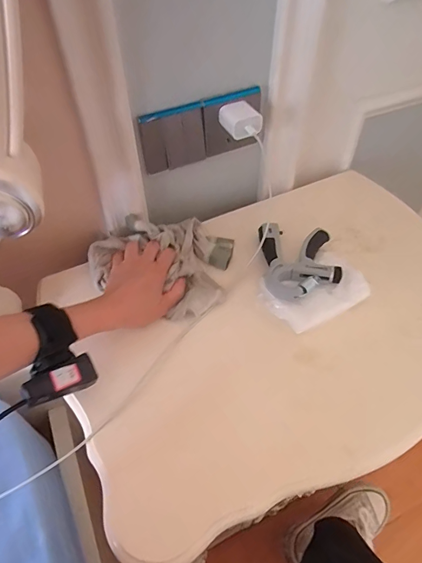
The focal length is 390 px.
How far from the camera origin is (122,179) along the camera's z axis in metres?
0.543

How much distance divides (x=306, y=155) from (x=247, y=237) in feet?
0.592

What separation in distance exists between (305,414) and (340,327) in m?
0.119

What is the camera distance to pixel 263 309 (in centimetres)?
48.4

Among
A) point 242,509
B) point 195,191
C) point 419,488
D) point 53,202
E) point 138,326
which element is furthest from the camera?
point 419,488

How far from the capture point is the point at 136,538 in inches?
14.11

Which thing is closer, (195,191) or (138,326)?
(138,326)

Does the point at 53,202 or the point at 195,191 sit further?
the point at 195,191

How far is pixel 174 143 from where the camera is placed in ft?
1.737

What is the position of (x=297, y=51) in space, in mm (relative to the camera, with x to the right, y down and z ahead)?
(113, -300, 512)

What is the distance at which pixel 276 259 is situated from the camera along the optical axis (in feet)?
1.685

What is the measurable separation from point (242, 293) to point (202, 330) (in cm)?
7.4

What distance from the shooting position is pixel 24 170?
0.355 meters

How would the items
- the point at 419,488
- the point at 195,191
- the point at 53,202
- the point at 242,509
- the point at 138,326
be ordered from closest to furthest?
the point at 242,509
the point at 138,326
the point at 53,202
the point at 195,191
the point at 419,488

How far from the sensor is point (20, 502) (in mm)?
451

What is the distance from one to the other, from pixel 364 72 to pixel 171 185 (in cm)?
33.3

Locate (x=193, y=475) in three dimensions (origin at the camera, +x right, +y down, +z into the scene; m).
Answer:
(-0.018, 0.194, 0.393)

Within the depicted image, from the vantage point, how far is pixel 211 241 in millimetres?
580

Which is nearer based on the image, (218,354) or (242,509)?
(242,509)

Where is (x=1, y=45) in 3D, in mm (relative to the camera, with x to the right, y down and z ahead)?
(-161, -182, 302)

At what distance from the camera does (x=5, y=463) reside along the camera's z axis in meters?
0.485

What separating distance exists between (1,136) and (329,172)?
0.521m

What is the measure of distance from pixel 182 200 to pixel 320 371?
33.3cm
